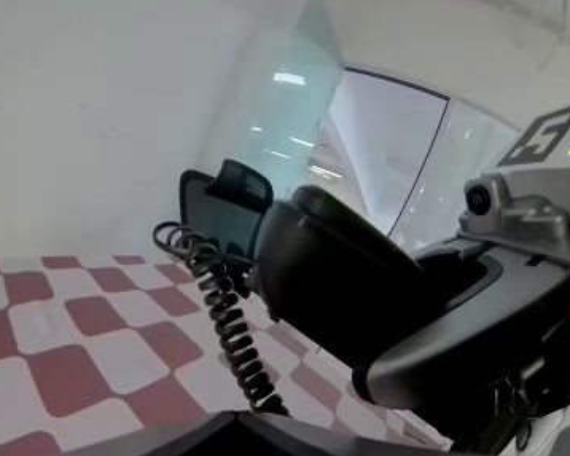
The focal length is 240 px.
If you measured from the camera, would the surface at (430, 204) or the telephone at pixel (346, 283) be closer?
the telephone at pixel (346, 283)

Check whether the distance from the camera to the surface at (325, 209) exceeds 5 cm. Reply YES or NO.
YES

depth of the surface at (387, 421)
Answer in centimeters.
30.2 cm

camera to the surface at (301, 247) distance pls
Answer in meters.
0.090 m

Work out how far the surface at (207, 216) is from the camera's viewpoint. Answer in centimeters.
103.9 cm

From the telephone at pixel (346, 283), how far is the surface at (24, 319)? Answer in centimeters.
33.0 cm

